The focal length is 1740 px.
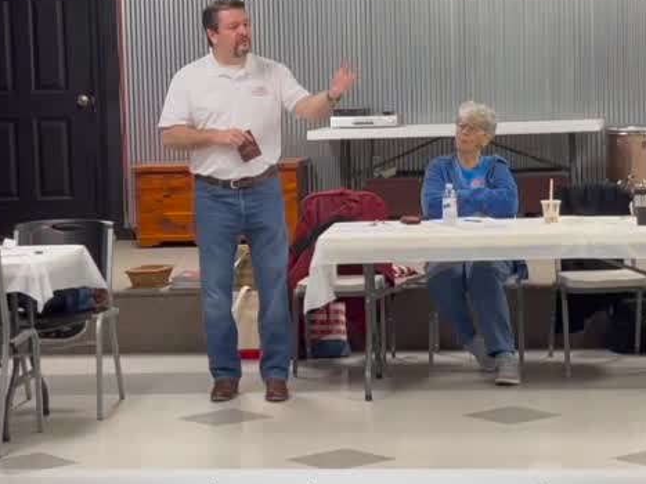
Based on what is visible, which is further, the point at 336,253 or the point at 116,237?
the point at 116,237

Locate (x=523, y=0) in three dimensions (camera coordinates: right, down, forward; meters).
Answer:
(1.34, -1.61, 11.52)

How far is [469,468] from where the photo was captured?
5508 mm

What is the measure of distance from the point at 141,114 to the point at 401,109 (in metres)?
1.82

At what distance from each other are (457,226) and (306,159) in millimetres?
5004

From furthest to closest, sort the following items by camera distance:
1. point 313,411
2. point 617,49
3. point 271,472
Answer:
1. point 617,49
2. point 313,411
3. point 271,472

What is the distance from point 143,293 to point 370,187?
3245mm

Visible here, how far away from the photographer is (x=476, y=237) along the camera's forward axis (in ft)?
21.5

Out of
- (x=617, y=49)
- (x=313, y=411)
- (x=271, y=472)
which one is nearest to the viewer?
(x=271, y=472)

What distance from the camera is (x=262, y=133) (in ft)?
22.2

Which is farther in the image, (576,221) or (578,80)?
(578,80)

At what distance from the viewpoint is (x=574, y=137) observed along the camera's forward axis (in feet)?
37.3

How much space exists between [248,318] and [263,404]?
1055 mm

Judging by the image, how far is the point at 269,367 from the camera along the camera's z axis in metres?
6.77

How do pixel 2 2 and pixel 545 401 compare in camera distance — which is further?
pixel 2 2

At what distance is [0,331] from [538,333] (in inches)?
109

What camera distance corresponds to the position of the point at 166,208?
11.5 metres

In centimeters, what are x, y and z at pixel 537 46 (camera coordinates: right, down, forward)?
(143, -131, 1155)

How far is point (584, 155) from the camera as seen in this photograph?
11525 millimetres

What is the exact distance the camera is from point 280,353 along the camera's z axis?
676 cm

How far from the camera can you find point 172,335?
8.15m

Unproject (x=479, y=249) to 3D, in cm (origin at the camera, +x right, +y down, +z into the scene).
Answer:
(59, 3, 653)

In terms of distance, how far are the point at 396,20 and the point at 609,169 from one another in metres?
1.77
